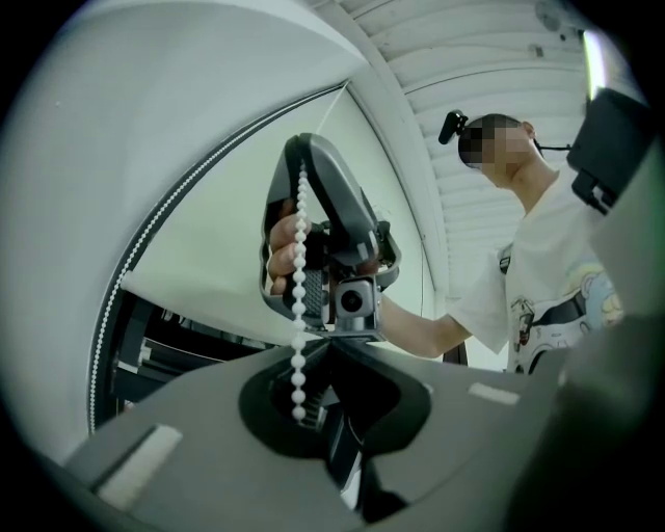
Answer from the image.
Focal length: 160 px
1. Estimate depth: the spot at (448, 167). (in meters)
approximately 1.137 m
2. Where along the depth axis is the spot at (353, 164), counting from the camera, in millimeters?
approximately 548 mm
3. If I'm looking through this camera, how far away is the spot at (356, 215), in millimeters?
approximately 115 mm
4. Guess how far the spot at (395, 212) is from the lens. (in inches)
approximately 36.2 in
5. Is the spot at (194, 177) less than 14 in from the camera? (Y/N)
Y
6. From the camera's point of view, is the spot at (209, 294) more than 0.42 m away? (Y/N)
N
